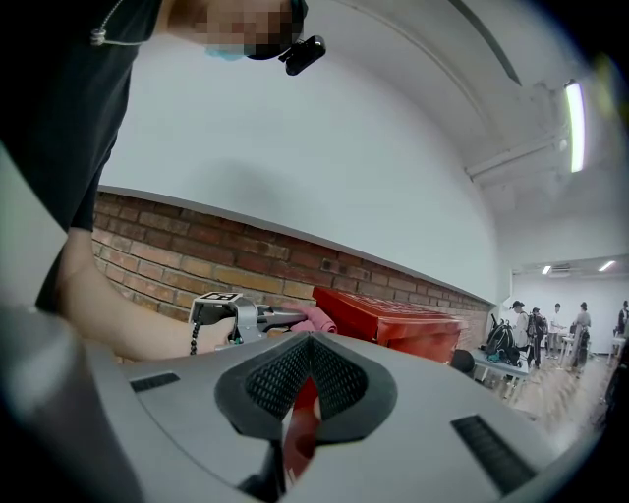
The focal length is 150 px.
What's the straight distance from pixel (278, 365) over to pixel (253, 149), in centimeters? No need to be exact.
approximately 49 cm
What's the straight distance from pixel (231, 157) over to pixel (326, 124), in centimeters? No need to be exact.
approximately 37 cm
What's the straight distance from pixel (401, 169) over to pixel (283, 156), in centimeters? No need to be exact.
approximately 53 cm
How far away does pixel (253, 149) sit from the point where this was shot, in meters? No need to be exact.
approximately 0.36 m
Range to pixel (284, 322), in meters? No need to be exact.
approximately 0.24 m
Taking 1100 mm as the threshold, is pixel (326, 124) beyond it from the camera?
no
